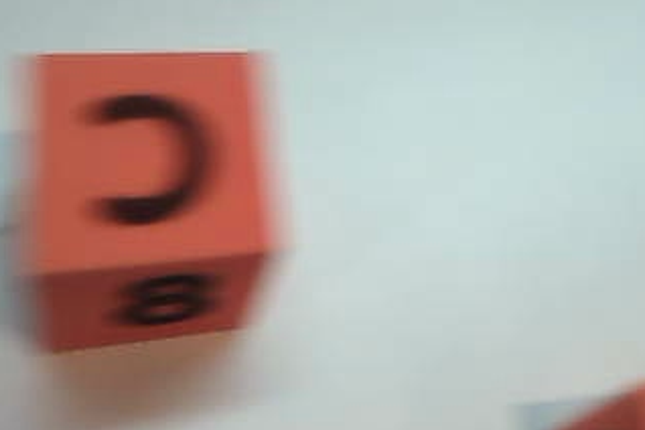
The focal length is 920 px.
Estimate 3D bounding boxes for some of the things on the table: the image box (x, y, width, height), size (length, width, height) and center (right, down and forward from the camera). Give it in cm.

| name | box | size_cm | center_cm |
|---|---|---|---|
| orange cube | [22, 53, 254, 298] | [5.3, 4.7, 5.2] | [-3.9, 0.0, 22.0] |

